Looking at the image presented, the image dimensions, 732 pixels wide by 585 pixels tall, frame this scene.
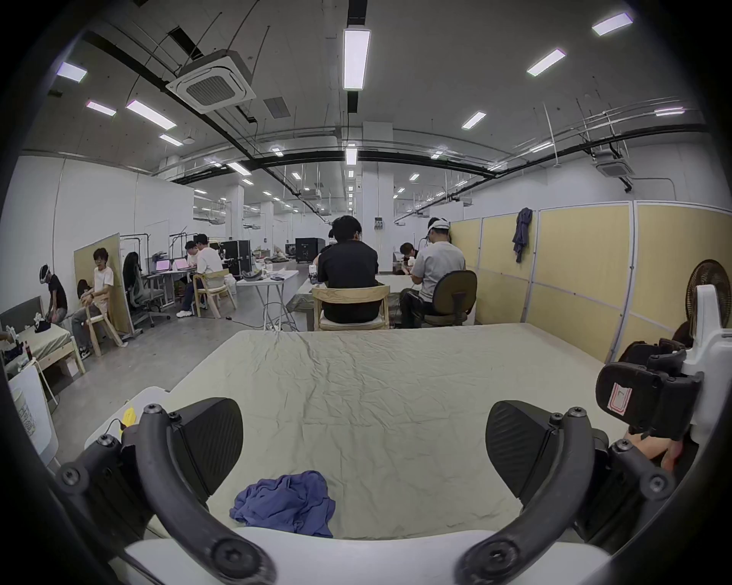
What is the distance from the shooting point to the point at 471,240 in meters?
2.721

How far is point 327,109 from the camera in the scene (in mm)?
4696

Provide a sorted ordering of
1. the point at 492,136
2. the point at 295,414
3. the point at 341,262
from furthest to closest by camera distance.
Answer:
1. the point at 492,136
2. the point at 341,262
3. the point at 295,414

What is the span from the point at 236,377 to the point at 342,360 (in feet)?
1.508

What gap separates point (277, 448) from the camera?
44.9 centimetres

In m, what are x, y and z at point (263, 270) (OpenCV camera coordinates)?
(-0.885, -0.201, 1.727)

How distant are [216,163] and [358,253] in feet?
23.226

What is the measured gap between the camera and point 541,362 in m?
0.790

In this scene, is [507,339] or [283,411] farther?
[507,339]

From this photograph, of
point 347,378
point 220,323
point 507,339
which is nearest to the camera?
point 347,378

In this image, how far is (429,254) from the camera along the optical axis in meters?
1.787

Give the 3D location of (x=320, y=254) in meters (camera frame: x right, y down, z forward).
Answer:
(-0.327, -0.279, 1.512)

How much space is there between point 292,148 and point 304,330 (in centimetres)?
604.6

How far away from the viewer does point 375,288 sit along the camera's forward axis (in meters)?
1.375

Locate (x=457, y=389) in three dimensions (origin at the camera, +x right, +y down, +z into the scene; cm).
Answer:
(33.4, 35.1, 70.1)

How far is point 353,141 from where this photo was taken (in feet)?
18.254

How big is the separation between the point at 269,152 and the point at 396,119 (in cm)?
416.7

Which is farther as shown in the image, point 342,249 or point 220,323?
point 220,323

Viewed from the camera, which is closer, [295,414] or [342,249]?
[295,414]

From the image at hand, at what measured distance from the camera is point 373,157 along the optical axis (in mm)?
5510

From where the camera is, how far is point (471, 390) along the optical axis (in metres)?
0.686

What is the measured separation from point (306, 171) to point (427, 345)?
7713 millimetres

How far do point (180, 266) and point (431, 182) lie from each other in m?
8.143
